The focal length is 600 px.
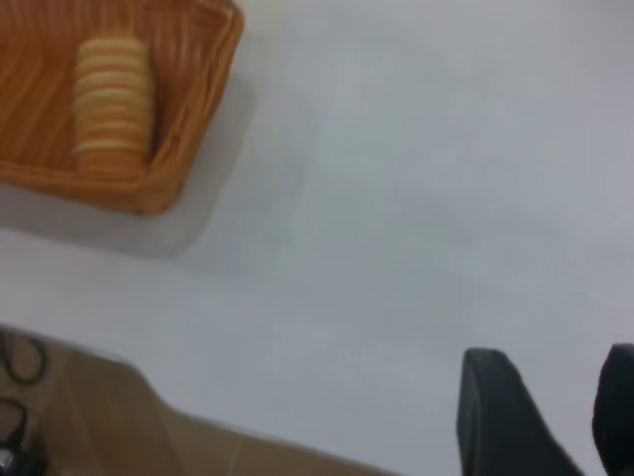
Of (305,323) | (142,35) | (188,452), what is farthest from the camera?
(188,452)

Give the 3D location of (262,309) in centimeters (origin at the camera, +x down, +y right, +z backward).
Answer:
(5.0, -3.7, -44.9)

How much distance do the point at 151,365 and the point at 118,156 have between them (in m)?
0.16

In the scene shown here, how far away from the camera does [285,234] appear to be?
0.48 m

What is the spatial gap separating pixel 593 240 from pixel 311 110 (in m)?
0.26

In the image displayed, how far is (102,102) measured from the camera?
18.30 inches

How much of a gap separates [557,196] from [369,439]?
0.26 m

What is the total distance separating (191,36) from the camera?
50.5cm

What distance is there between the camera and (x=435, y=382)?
0.43m

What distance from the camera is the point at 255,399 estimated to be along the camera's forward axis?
0.42 m

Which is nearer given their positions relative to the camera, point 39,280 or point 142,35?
point 39,280

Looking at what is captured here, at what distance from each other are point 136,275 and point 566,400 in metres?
0.32

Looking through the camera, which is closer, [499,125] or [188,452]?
[499,125]

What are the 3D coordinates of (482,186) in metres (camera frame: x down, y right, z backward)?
(-0.047, 0.144, -0.509)

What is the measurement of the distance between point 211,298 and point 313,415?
0.11 meters

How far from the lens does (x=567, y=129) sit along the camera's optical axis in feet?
1.78

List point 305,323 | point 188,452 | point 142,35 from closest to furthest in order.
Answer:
point 305,323 → point 142,35 → point 188,452

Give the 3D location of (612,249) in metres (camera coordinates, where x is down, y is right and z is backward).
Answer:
(0.005, 0.239, -0.483)

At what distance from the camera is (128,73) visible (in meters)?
0.48

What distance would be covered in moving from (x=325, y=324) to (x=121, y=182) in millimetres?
175

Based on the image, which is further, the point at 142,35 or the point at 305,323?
the point at 142,35

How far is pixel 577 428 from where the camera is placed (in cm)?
41.5

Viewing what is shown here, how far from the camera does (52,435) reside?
113.3cm
